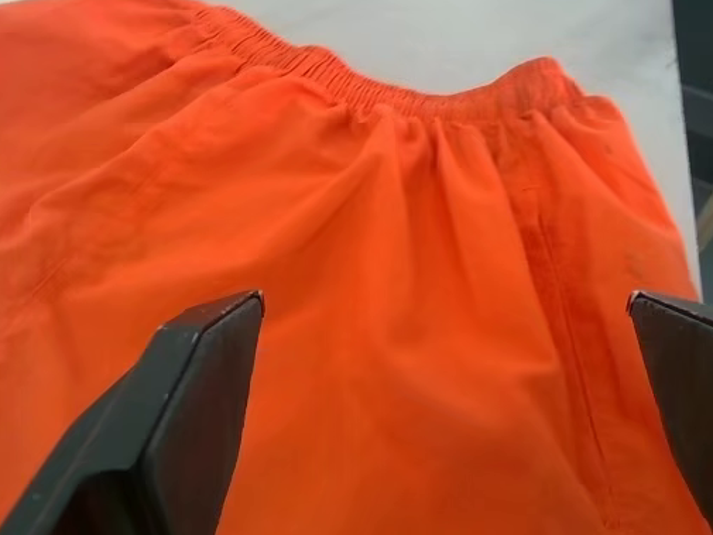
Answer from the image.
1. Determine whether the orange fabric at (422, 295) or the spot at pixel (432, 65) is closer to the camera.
The orange fabric at (422, 295)
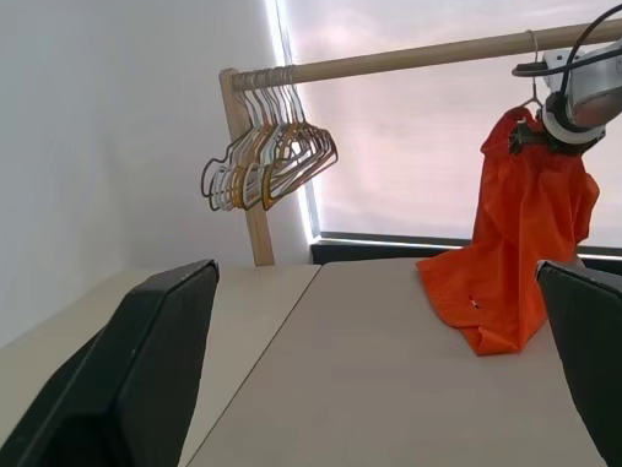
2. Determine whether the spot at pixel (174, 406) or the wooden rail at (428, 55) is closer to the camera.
The spot at pixel (174, 406)
